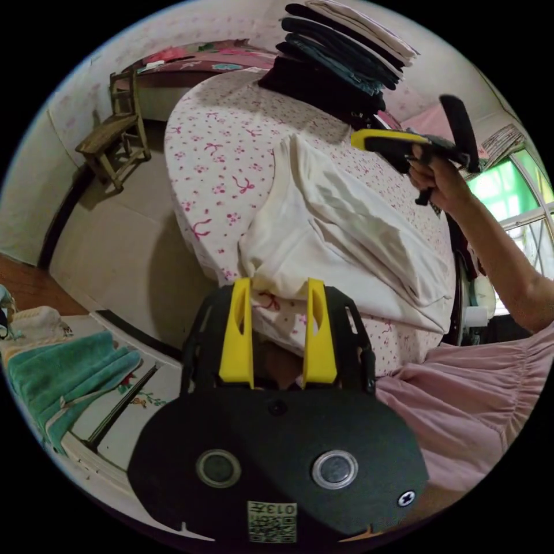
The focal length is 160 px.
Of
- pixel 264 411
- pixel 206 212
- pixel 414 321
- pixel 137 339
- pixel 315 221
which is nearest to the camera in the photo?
pixel 264 411

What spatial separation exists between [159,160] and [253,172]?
4.552 ft

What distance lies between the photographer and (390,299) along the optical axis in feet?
0.873

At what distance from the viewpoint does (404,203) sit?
15.31 inches

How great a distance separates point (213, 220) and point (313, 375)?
7.96 inches

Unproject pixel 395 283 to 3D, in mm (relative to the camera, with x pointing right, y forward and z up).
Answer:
(238, 281, -6)

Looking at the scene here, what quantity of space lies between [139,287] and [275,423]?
119.2 centimetres

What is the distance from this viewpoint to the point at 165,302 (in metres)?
0.878

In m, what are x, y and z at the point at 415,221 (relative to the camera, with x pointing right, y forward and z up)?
(0.454, 0.400, 0.194)

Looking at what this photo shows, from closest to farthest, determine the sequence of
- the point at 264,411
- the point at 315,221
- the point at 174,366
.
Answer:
the point at 264,411 → the point at 315,221 → the point at 174,366

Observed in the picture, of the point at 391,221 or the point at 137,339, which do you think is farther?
the point at 137,339

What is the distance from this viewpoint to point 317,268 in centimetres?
22.6

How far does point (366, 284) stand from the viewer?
10.01 inches

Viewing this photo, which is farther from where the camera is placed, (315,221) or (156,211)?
(156,211)

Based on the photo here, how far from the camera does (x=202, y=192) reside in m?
0.191

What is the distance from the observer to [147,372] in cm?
40.7

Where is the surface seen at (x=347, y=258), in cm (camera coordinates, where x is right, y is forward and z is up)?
(11.3, 24.8, 3.6)

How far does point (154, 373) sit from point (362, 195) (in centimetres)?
83.8

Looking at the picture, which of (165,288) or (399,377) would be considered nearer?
(399,377)

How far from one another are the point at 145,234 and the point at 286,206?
44.29 inches

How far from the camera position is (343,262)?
0.248 metres

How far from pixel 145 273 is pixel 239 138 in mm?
1029

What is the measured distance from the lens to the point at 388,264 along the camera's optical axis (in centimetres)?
27.5
